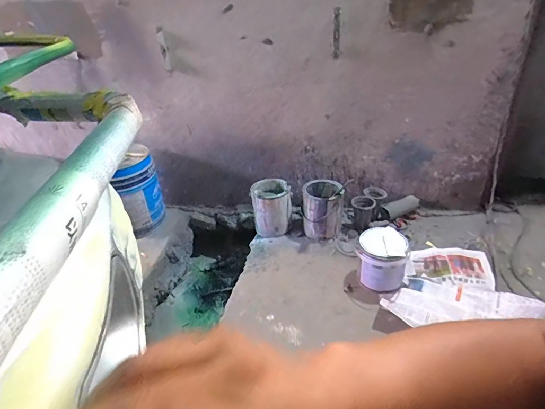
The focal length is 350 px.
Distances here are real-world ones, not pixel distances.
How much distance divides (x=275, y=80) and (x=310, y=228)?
607mm

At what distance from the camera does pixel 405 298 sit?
1.118m

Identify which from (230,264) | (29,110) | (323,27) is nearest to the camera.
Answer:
(29,110)

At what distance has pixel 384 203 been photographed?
1.476 meters

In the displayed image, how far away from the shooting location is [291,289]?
1199mm

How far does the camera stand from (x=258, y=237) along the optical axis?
1.478 metres

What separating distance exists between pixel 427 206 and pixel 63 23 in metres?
1.683

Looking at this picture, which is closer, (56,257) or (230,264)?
(56,257)

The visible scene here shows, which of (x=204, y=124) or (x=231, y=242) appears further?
(x=231, y=242)

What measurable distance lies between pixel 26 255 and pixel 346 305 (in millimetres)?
1048

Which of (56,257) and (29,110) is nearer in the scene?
(56,257)

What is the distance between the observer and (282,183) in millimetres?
1510

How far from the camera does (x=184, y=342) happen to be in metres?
0.165

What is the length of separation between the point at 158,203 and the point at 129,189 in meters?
0.151

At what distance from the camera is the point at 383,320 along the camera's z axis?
1052mm

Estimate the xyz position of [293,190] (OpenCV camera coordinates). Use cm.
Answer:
(9.9, -6.5, 162.5)

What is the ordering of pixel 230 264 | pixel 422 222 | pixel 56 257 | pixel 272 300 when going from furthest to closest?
pixel 230 264 → pixel 422 222 → pixel 272 300 → pixel 56 257

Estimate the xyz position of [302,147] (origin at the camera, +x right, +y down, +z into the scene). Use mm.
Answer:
(133, -250, 1529)

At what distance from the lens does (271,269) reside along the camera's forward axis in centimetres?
128.2

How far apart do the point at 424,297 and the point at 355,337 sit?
0.268 meters

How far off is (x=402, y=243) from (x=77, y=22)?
1488 millimetres

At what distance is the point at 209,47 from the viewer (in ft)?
4.458

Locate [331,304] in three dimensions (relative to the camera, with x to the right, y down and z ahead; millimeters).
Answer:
(191, 326, 1147)
